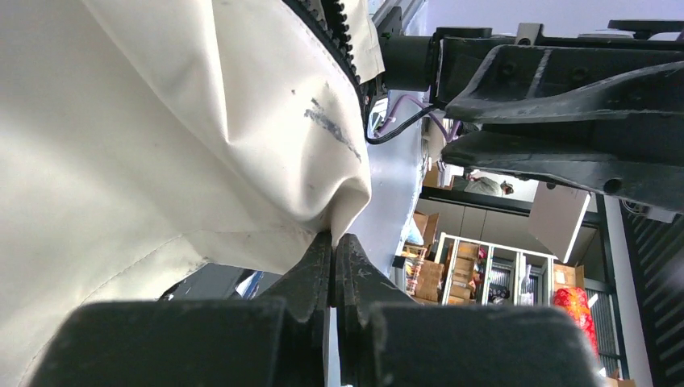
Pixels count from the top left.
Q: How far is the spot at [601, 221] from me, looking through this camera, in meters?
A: Seen from the camera, the spot at [601, 221] lies at a depth of 4.14 m.
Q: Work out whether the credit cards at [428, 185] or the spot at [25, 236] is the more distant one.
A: No credit cards in view, so I can't say.
